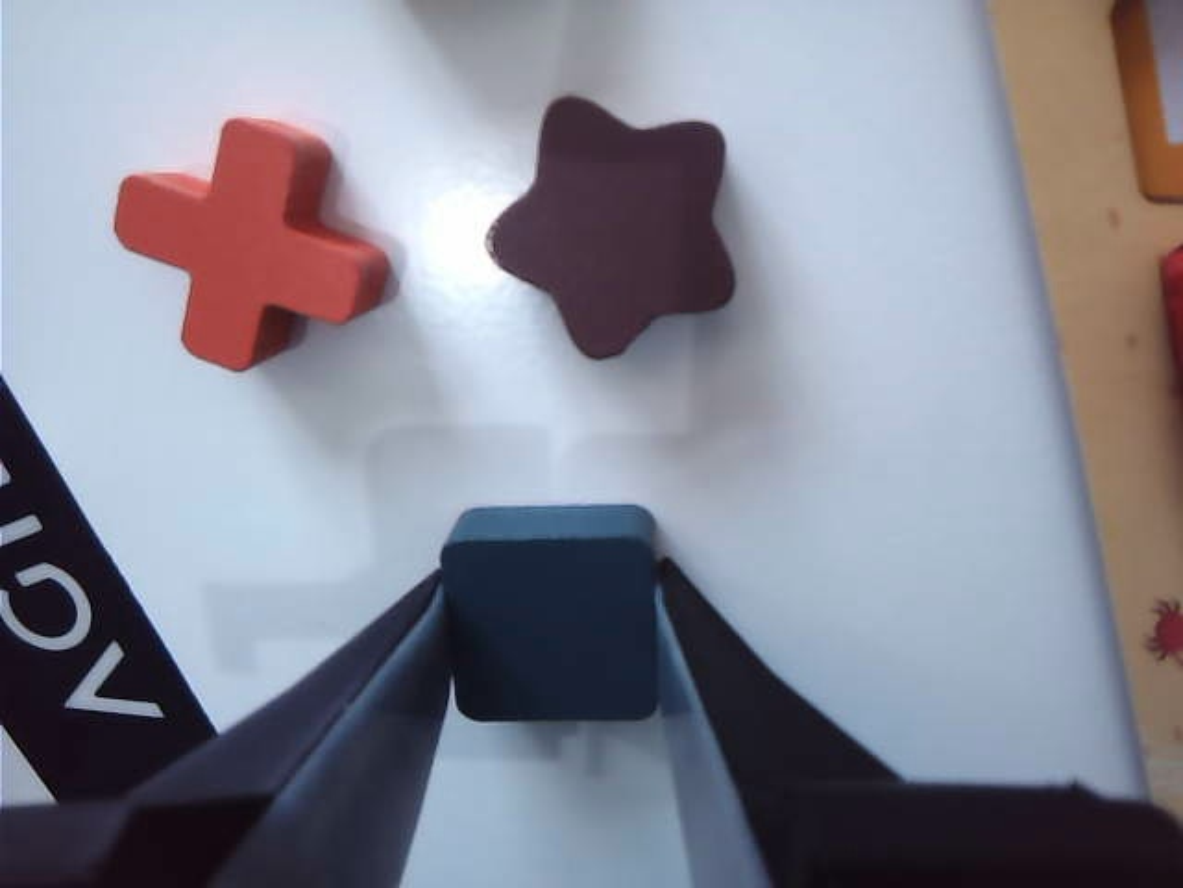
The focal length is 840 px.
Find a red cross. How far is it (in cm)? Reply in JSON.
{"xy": [252, 245], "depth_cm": 11.9}
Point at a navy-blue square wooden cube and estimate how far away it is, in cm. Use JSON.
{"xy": [548, 583], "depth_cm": 12.3}
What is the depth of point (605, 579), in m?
0.122
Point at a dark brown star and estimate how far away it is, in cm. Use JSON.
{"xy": [610, 230], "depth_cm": 11.4}
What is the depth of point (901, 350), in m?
0.129
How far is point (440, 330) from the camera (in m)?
0.134
